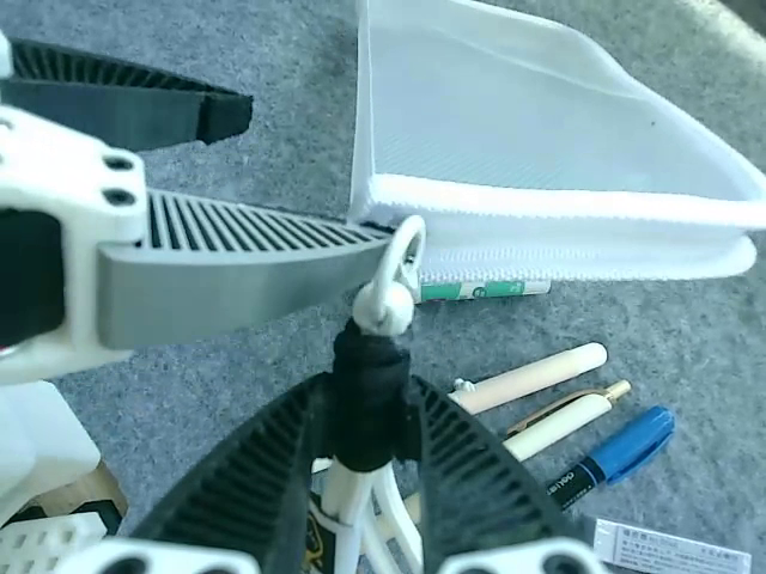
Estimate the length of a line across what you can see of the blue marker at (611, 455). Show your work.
Physical span ≈ 1.6 cm
Endpoints: (602, 443), (626, 475)
Apparent span = √((626 − 602)² + (475 − 443)²) = 40 px
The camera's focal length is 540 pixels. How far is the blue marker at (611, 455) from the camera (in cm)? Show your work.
Depth = focal length × physical span ÷ apparent span = 540 × 1.6 ÷ 40 = 21.6 cm
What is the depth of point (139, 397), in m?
0.235
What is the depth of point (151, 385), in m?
0.237
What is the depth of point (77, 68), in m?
0.140
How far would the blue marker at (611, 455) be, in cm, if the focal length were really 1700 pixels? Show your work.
Depth = focal length × physical span ÷ apparent span = 1700 × 1.6 ÷ 40 = 68.0 cm
